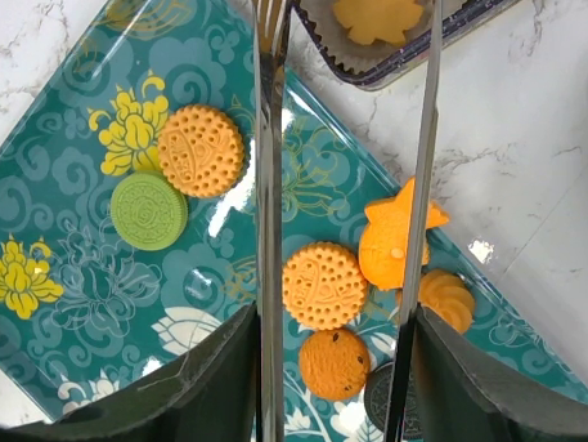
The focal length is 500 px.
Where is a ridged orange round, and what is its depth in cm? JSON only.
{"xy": [324, 285], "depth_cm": 27.0}
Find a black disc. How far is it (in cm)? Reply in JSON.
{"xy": [376, 394], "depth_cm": 27.7}
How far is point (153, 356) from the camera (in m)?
0.312
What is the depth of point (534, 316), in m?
0.269
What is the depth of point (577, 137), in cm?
24.7
